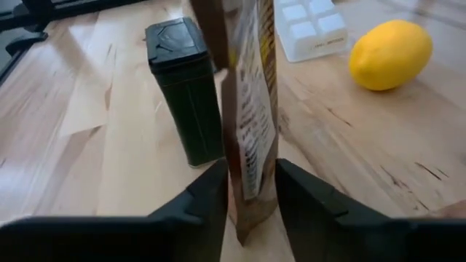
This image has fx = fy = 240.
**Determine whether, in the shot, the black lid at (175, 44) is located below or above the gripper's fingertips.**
above

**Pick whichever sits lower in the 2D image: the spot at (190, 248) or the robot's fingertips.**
the spot at (190, 248)

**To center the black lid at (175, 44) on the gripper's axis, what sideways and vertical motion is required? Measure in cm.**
left 4.0cm; up 5.5cm

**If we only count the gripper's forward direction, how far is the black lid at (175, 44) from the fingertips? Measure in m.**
0.036m

